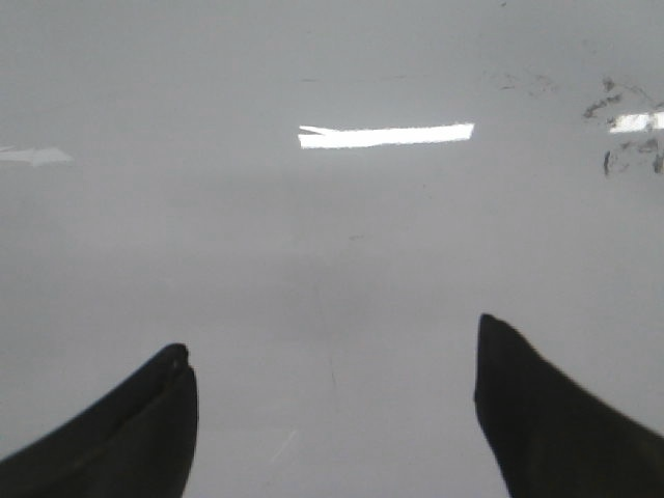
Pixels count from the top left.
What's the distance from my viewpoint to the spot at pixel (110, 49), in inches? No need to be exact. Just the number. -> 12
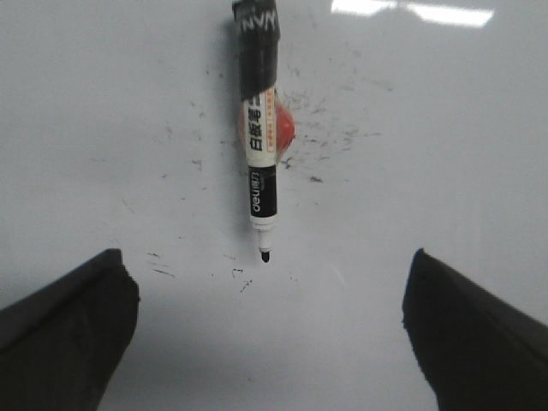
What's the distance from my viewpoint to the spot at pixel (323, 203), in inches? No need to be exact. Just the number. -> 10
